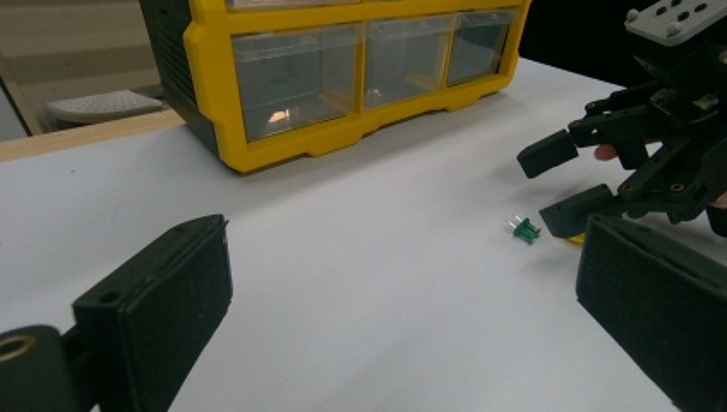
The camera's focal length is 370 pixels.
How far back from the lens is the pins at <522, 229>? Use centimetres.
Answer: 26.1 centimetres
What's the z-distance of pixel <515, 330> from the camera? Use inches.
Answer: 7.8 inches
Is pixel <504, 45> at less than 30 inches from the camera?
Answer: yes
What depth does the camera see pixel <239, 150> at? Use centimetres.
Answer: 28.0 centimetres
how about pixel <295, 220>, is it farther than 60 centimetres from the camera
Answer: no
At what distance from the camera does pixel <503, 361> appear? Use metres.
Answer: 0.184 metres
